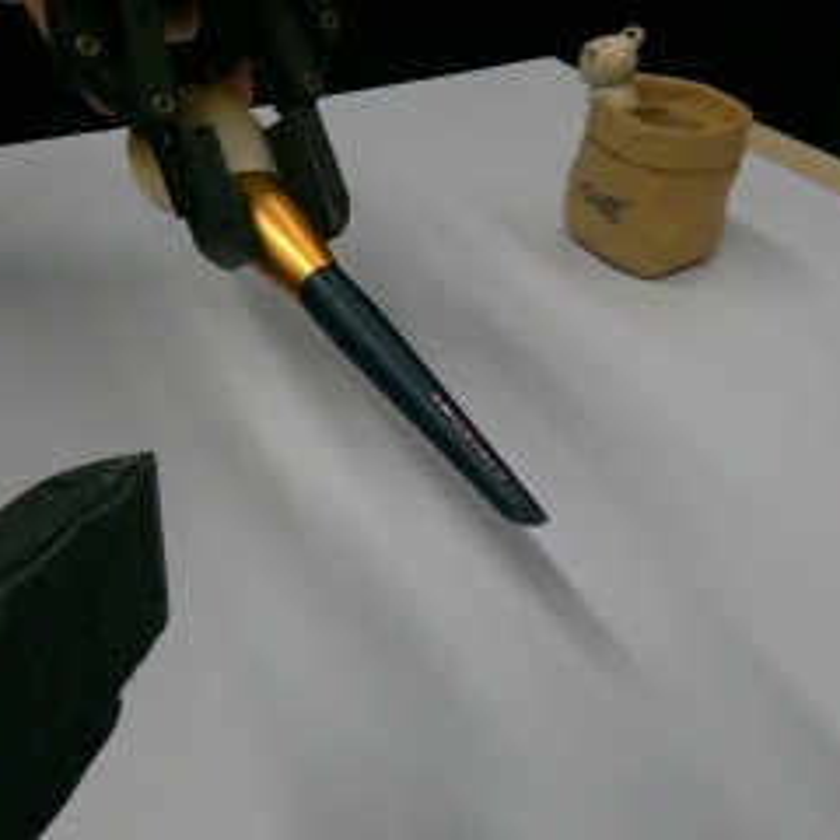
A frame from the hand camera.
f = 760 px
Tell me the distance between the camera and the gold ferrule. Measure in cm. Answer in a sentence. In this image, the depth of the gold ferrule is roughly 22.8 centimeters.
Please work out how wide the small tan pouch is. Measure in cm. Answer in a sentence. A gripper closing on the small tan pouch needs an opening of about 7.5 centimeters.
